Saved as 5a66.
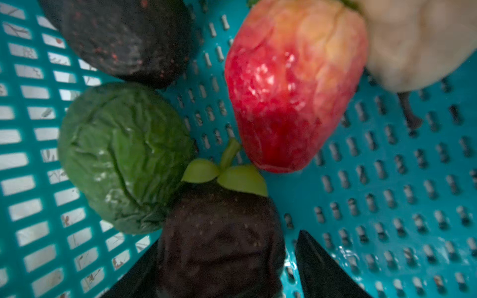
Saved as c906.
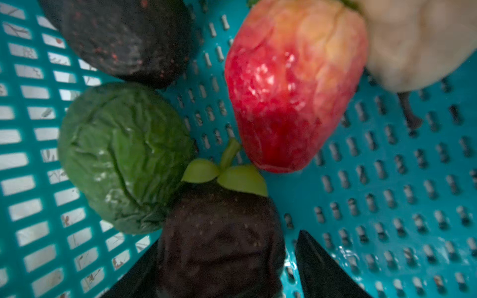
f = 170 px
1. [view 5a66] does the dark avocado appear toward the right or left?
left
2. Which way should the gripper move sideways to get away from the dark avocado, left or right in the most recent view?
right
